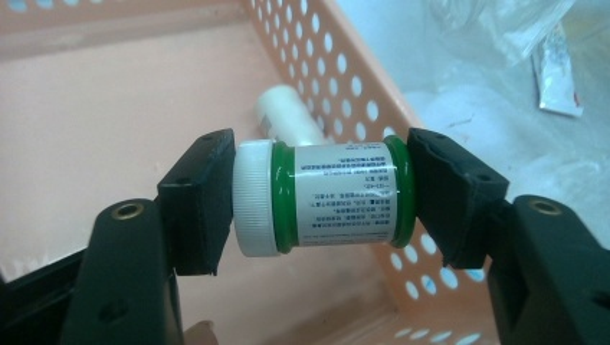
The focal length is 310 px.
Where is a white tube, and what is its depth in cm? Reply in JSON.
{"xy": [288, 117], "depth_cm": 17.8}
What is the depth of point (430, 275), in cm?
13.5
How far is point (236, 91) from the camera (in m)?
0.219
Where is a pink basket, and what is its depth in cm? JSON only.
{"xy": [108, 121], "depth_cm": 19.5}
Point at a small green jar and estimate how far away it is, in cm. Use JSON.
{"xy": [338, 196], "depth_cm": 8.9}
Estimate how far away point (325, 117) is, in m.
0.182
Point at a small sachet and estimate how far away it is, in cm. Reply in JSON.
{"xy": [556, 79], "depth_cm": 25.8}
